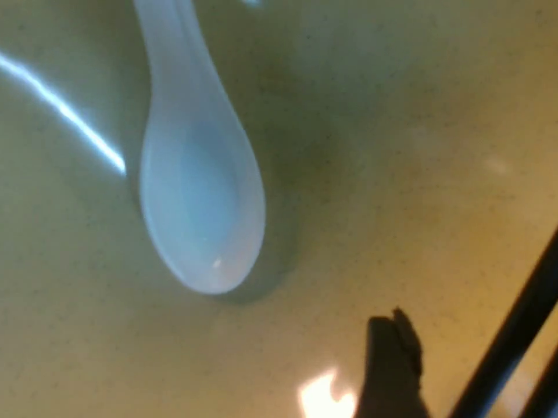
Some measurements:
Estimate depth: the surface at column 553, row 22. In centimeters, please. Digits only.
16.4
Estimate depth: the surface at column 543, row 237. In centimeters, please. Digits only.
18.3
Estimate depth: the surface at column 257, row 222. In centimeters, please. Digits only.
19.3
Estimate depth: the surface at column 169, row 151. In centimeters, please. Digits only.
18.8
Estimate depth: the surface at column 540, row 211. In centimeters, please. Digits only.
18.0
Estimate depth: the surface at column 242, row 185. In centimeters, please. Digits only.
18.9
